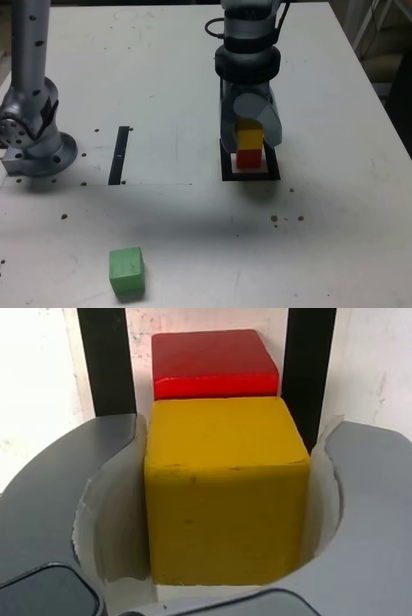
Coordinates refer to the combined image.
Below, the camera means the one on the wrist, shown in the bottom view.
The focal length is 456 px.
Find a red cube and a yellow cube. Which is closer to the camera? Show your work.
Red cube: at (214, 363), depth ≈ 15.1 cm
Yellow cube: at (224, 486), depth ≈ 10.6 cm
Depths: 10.6 < 15.1
Closer to the camera: yellow cube
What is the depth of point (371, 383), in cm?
18.8
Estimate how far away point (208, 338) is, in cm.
16.9
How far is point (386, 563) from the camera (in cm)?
6.5
